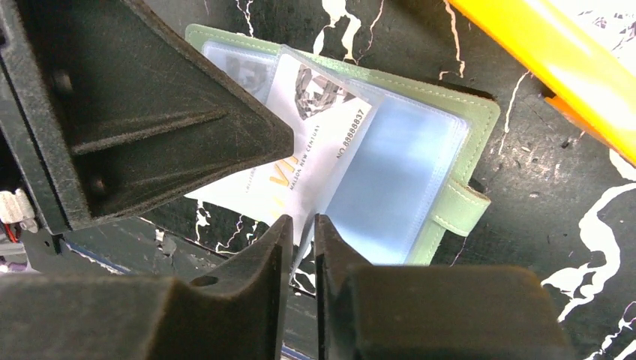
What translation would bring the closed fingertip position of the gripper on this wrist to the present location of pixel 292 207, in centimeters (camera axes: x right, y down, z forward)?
(-0.6, -0.5, 2.5)

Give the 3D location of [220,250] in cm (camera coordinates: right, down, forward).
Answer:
(-7.1, 4.8, 23.5)

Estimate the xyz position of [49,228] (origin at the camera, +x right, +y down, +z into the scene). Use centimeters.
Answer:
(-7.4, 1.2, 8.9)

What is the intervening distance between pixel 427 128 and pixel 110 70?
124 millimetres

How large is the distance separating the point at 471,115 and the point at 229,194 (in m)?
0.14

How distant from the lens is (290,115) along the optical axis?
0.498ft

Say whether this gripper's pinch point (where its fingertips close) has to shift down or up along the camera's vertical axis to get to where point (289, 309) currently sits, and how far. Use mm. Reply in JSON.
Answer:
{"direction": "down", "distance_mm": 75}

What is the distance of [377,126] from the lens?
0.513ft

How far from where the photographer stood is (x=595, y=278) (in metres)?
0.15

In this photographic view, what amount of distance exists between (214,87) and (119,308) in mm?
91

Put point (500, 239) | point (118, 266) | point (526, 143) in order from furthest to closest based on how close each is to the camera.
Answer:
point (118, 266)
point (500, 239)
point (526, 143)

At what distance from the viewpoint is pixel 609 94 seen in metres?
0.06

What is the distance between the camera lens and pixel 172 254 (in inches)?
10.19

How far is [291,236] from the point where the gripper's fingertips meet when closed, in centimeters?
0.9

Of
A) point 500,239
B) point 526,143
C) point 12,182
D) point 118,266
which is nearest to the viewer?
point 12,182

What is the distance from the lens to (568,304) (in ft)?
0.54

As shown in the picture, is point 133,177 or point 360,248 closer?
point 133,177

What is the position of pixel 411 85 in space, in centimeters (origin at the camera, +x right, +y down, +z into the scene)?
(4.3, -4.5, 14.9)

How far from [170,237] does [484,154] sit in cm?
22.4

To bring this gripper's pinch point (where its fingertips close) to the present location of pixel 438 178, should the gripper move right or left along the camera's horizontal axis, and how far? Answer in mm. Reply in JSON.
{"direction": "right", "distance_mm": 65}

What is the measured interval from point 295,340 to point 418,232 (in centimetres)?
14.2

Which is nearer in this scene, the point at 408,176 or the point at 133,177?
the point at 133,177

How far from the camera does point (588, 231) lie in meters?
0.15

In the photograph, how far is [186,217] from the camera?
0.766 ft

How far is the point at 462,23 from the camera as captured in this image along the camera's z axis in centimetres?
13.3

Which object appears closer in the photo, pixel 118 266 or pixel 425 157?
pixel 425 157

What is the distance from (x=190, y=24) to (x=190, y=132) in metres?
0.10
